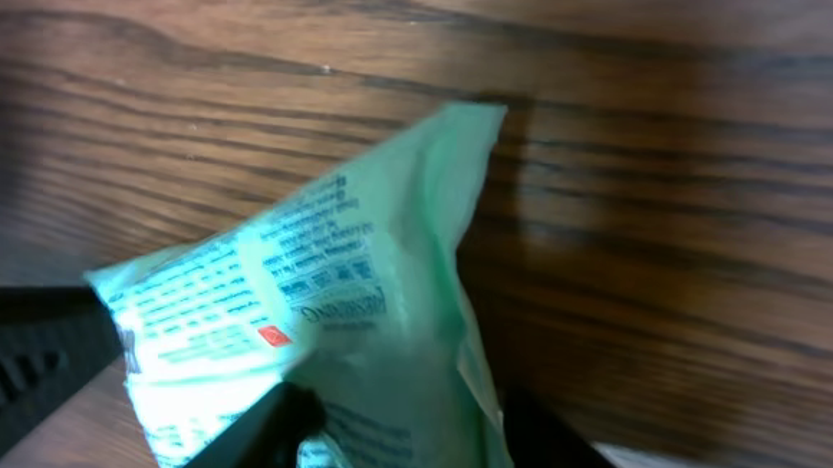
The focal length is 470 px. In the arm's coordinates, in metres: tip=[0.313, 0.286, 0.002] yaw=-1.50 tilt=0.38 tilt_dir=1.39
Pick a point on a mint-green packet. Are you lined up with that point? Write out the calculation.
Mint-green packet: at (313, 300)
Where the gripper would land: (405, 407)
Offset right in the picture: about -0.017 m
Offset up in the picture: about 0.023 m
Picture right, in the arm's axes = (cos(yaw), sin(yaw)) = (cos(-1.50), sin(-1.50)) = (0.071, -0.997)
Picture up, in the arm's axes = (-sin(yaw), cos(yaw)) = (0.997, 0.071)
Move = offset right * picture right + offset up * picture up = -0.017 * (0.071, -0.997) + 0.023 * (0.997, 0.071) = (0.022, 0.019) m
Goal = tip + move = (0.313, 0.286) + (0.022, 0.019) = (0.335, 0.305) m
Distance to move = sqrt(0.022^2 + 0.019^2) = 0.029 m
Lined up (within 0.02 m)? 0.029 >= 0.02, so no
